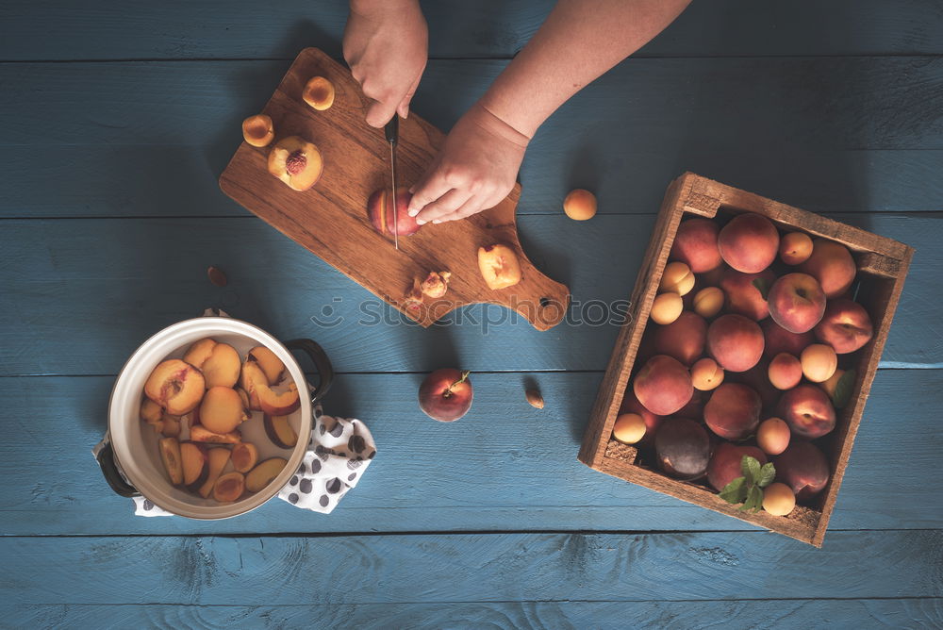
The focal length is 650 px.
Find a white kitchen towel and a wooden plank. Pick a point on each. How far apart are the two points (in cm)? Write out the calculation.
White kitchen towel: at (316, 470), depth: about 78.9 cm
Wooden plank: at (355, 184), depth: about 78.9 cm
Gap in the image plane: about 34.8 cm
Depth gap = 78.9 - 78.9 = 0.0 cm
Total distance = sqrt(gap in the image plane^2 + depth gap^2) = sqrt(34.8^2 + 0.0^2) = 34.8 cm
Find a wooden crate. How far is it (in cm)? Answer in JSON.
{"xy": [618, 373], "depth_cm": 72.1}
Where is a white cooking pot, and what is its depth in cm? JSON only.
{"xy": [140, 438], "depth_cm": 71.8}
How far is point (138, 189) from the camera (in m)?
0.81
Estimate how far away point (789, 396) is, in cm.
73.0
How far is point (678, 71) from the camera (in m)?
0.81
